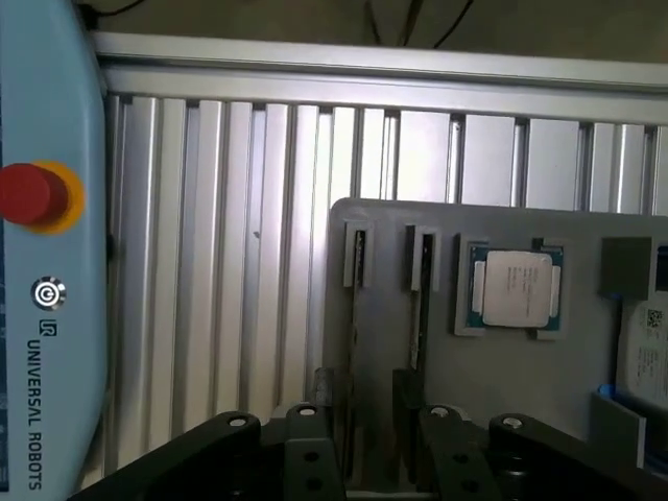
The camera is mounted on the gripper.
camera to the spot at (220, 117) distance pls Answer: 248mm
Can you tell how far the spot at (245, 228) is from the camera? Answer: 251mm
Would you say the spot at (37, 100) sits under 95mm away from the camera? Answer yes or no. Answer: no
